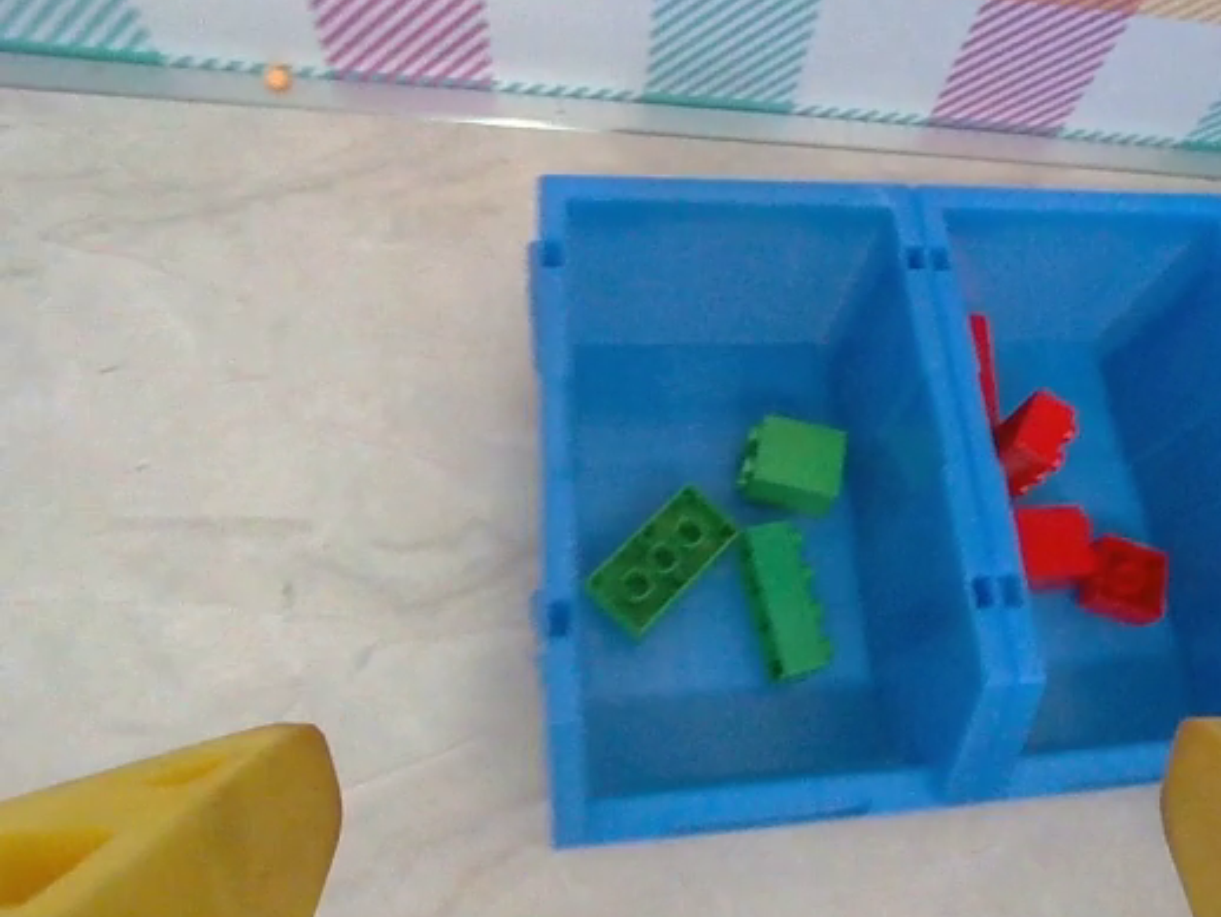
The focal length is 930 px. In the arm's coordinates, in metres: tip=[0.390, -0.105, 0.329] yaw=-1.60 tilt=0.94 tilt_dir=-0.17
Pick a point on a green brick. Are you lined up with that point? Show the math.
Green brick: at (771, 566)
Going straight down, the gripper lands at: (598, 867)
Offset right in the image ≈ 0.064 m
Offset up in the image ≈ 0.113 m
Image right, in the arm's axes = (cos(yaw), sin(yaw)) = (cos(-1.60), sin(-1.60)) = (-0.029, -1.000)
Image up, in the arm's axes = (-sin(yaw), cos(yaw)) = (1.000, -0.029)
Move = offset right · image right + offset up · image up = 0.064 · (-0.029, -1.000) + 0.113 · (1.000, -0.029) = (0.111, -0.067) m
Target = tip + move = (0.390, -0.105) + (0.111, -0.067) = (0.501, -0.172) m
Distance to move = √(0.111² + (-0.067)²) = 0.130 m
Lined up (within 0.02 m)? 0.130 ≥ 0.02, so no
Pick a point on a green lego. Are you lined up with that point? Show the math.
Green lego: at (689, 531)
Going straight down, the gripper lands at: (598, 867)
Offset right in the image ≈ 0.030 m
Offset up in the image ≈ 0.132 m
Image right, in the arm's axes = (cos(yaw), sin(yaw)) = (cos(-1.60), sin(-1.60)) = (-0.029, -1.000)
Image up, in the arm's axes = (-sin(yaw), cos(yaw)) = (1.000, -0.029)
Move = offset right · image right + offset up · image up = 0.030 · (-0.029, -1.000) + 0.132 · (1.000, -0.029) = (0.131, -0.034) m
Target = tip + move = (0.390, -0.105) + (0.131, -0.034) = (0.521, -0.139) m
Distance to move = √(0.131² + (-0.034)²) = 0.135 m
Lined up (within 0.02 m)? 0.135 ≥ 0.02, so no
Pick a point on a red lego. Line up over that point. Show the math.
Red lego: at (1123, 590)
Going straight down, the gripper lands at: (598, 867)
Offset right in the image ≈ 0.233 m
Offset up in the image ≈ 0.114 m
Image right, in the arm's axes = (cos(yaw), sin(yaw)) = (cos(-1.60), sin(-1.60)) = (-0.029, -1.000)
Image up, in the arm's axes = (-sin(yaw), cos(yaw)) = (1.000, -0.029)
Move = offset right · image right + offset up · image up = 0.233 · (-0.029, -1.000) + 0.114 · (1.000, -0.029) = (0.107, -0.236) m
Target = tip + move = (0.390, -0.105) + (0.107, -0.236) = (0.497, -0.341) m
Distance to move = √(0.107² + (-0.236)²) = 0.259 m
Lined up before the move (within 0.02 m)? 0.259 ≥ 0.02, so no
